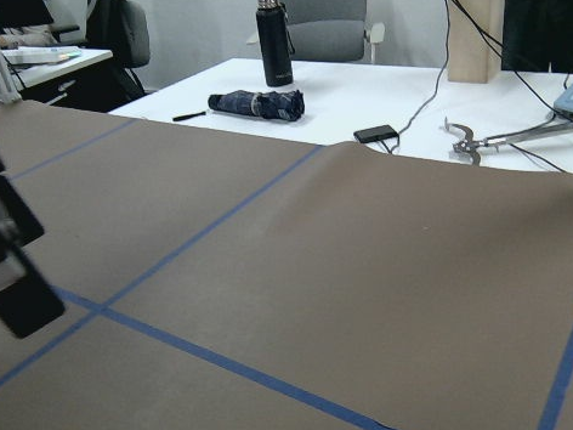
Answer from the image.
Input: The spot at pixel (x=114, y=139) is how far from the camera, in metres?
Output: ~0.959 metres
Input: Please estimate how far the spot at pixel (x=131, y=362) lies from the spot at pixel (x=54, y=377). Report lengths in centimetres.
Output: ~6.6 centimetres
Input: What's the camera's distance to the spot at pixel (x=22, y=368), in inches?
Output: ~19.4 inches
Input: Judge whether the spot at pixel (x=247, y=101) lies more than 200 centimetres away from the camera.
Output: no
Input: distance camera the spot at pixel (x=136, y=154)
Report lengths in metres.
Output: ~0.885 metres
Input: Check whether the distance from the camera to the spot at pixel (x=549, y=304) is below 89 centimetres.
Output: yes
